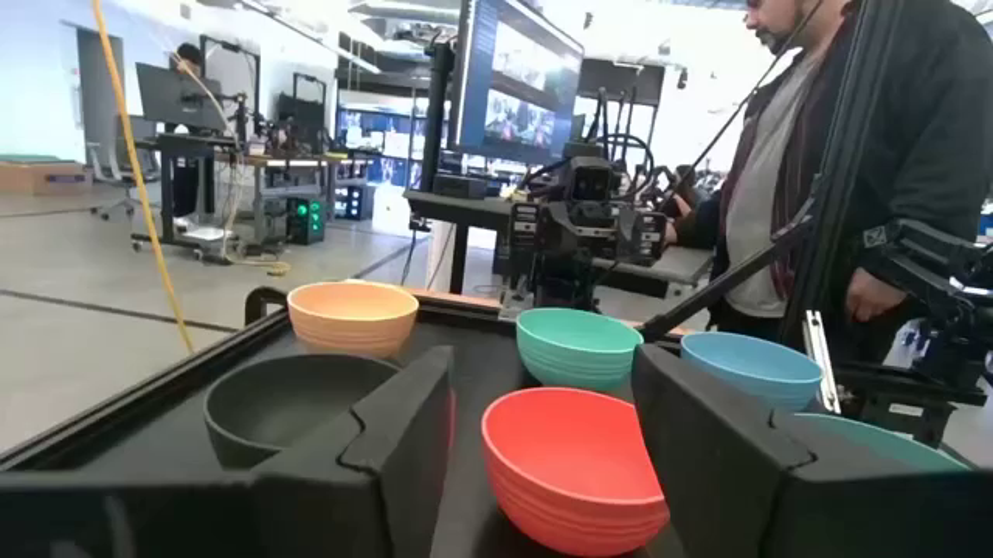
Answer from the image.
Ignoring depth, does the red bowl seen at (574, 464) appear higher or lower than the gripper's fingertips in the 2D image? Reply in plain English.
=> The red bowl seen at (574, 464) is lower in the 2D image.
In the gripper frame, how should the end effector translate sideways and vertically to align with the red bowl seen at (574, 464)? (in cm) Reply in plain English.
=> In the gripper's own frame, pointing the fingers straight at the red bowl seen at (574, 464) calls for a shift of 4.9 cm to the right and 22.1 cm down.
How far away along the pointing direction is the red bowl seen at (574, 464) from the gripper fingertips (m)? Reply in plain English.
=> The along-axis distance from the fingertips to the red bowl seen at (574, 464) works out to 0.236 m.
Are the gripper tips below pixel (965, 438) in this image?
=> No.
